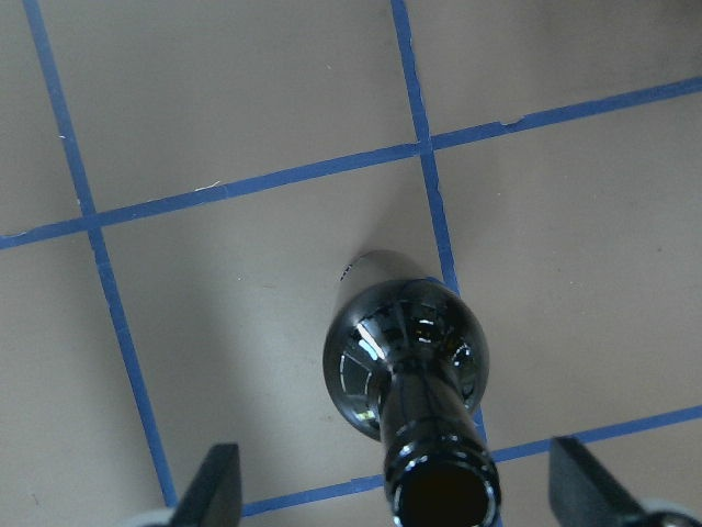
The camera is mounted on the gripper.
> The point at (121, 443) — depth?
38.3 cm
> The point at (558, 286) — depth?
37.0 cm
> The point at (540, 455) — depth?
38.9 cm
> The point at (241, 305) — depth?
36.9 cm
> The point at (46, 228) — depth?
36.0 cm
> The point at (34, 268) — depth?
36.4 cm
